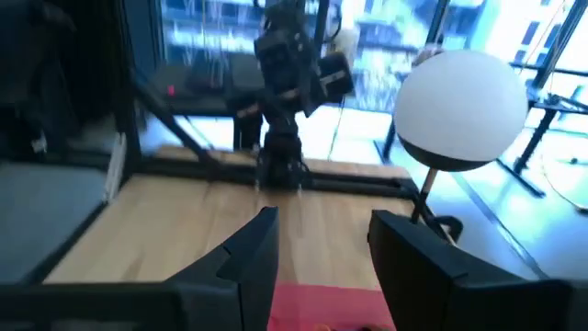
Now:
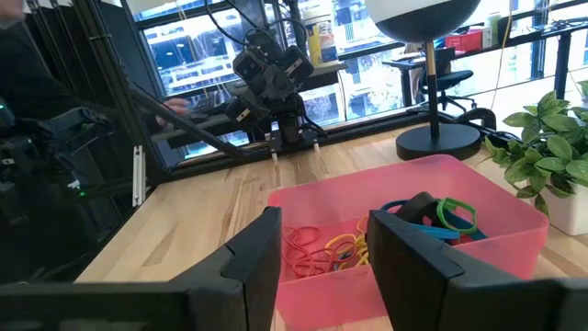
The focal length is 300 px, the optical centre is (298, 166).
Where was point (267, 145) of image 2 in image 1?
[252, 170]
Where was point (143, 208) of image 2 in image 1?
[115, 208]
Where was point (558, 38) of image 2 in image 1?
[545, 108]
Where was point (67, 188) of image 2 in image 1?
[30, 146]
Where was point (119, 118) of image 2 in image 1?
[109, 98]
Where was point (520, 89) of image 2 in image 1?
hidden
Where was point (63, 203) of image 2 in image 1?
[23, 161]
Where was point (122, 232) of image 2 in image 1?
[86, 240]
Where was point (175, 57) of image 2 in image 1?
out of view
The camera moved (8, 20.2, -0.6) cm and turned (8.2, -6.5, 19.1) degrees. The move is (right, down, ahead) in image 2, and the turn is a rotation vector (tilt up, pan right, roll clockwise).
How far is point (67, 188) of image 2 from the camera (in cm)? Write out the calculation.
Same point in image 1: (30, 146)
Lens distortion: small
Without the rotation = (30, 146) rotated by (-8.2, 6.5, -19.1) degrees = (95, 266)
Parallax in y = 266 - 188 = 78 px
Pixels from centre = 266 - 166 = 100 px
Depth = (focal length × move down - pixels from centre × move ahead) / parallax = (300 × 20.2 - 100 × (-0.6)) / 78 = (6060 - (-60)) / 78 = 6120 / 78 = 78.5 cm
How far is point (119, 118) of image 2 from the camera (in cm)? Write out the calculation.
Same point in image 1: (109, 98)
Lens distortion: small
Without the rotation = (109, 98) rotated by (-8.2, 6.5, -19.1) degrees = (150, 199)
Parallax in y = 199 - 118 = 81 px
Pixels from centre = 199 - 166 = 33 px
Depth = (focal length × move down - pixels from centre × move ahead) / parallax = (300 × 20.2 - 33 × (-0.6)) / 81 = (6060 - (-19.8)) / 81 = 6079.8 / 81 = 75.1 cm
